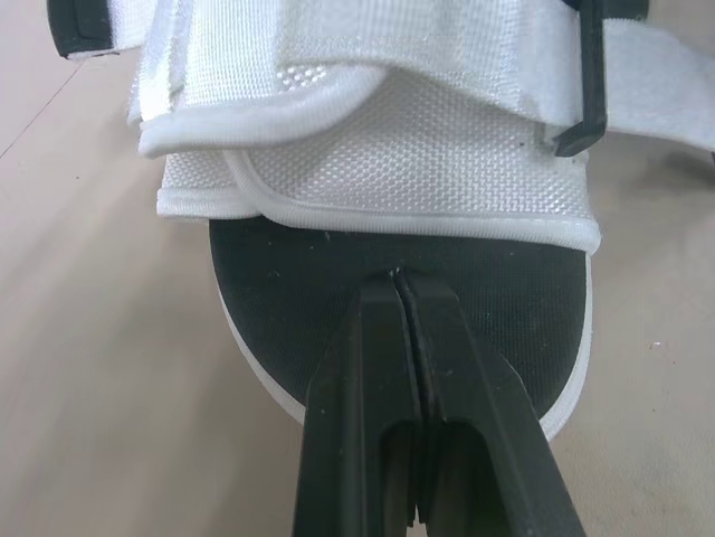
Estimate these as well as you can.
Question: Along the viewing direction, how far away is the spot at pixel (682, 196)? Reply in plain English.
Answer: The spot at pixel (682, 196) sits about 126 mm away.

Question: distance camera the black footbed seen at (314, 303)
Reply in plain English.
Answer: Looks like 98 mm.

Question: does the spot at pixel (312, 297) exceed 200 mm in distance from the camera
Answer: No

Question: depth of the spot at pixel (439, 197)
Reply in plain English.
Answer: Roughly 94 mm.

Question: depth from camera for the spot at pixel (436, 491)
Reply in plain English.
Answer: Roughly 60 mm.

